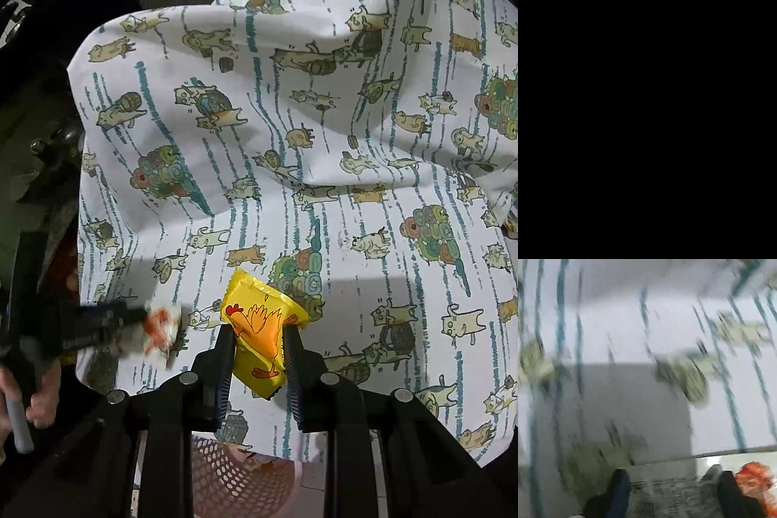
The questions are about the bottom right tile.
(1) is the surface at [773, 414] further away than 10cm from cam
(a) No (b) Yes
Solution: b
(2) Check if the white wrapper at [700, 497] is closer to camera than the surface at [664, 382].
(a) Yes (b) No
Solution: a
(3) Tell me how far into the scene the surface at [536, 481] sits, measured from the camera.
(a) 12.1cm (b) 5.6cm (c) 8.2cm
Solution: a
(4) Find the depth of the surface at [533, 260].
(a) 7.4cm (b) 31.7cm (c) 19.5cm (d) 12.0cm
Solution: d
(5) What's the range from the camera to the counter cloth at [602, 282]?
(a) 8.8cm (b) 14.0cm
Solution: b
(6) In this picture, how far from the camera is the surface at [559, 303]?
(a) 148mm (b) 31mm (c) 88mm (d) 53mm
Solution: a
